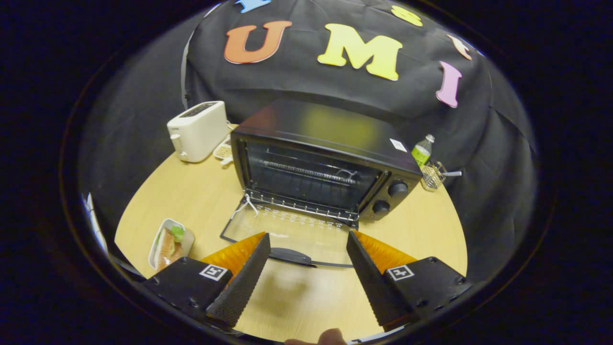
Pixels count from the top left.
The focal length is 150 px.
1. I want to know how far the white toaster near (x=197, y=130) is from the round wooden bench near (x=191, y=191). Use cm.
My estimate is 20.7 cm.
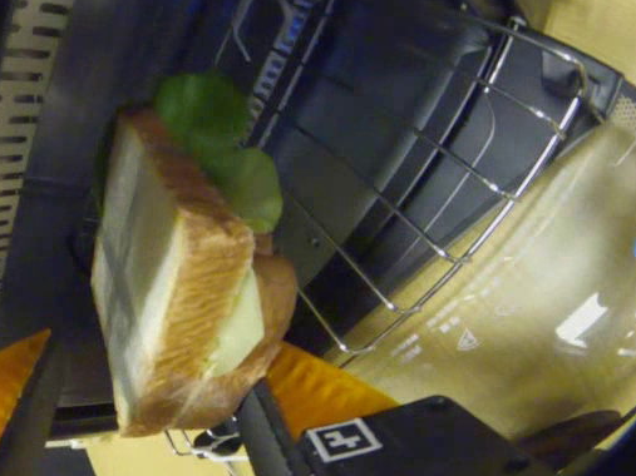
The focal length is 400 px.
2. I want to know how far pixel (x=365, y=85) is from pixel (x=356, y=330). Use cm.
My estimate is 12.7 cm.
